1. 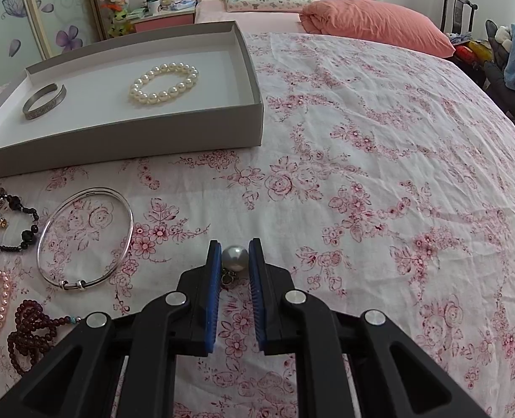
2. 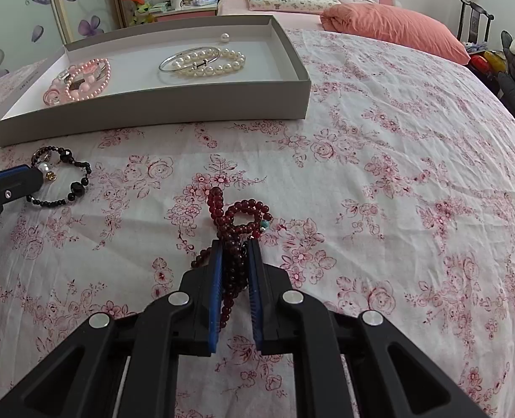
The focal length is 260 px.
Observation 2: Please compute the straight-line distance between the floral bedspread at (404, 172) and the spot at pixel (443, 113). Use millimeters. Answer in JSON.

{"answer_mm": 139}

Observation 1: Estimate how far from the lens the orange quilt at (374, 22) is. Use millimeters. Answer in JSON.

{"answer_mm": 791}

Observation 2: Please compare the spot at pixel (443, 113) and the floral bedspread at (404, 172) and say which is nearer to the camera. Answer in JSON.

{"answer": "floral bedspread at (404, 172)"}

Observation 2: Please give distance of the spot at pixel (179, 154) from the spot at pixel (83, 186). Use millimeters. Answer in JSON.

{"answer_mm": 71}

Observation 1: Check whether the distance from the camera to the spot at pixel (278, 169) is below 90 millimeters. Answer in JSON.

{"answer": false}

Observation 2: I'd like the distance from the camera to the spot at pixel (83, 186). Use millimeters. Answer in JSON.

{"answer_mm": 144}

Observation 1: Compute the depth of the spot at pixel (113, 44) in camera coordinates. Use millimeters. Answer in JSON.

{"answer_mm": 248}

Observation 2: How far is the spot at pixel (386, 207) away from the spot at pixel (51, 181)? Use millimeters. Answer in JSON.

{"answer_mm": 238}

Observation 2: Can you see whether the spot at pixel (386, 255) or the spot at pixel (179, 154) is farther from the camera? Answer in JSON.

{"answer": "spot at pixel (179, 154)"}

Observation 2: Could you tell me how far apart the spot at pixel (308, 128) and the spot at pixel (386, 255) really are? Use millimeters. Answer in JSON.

{"answer_mm": 109}

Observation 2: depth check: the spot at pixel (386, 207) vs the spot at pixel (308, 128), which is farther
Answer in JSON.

{"answer": "spot at pixel (308, 128)"}

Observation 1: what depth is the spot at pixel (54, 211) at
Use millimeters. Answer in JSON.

{"answer_mm": 137}

